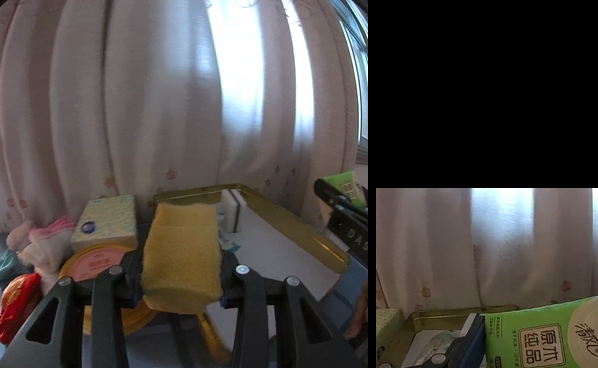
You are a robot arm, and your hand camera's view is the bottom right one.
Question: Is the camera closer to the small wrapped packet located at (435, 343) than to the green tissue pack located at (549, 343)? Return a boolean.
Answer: False

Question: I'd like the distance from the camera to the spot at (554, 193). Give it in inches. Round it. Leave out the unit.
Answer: 10

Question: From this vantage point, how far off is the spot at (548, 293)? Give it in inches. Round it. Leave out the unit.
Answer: 12

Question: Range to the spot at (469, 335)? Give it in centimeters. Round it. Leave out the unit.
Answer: 10

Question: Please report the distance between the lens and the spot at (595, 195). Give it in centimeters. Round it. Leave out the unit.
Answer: 25

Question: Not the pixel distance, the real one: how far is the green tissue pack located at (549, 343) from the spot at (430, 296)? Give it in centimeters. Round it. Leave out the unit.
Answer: 28

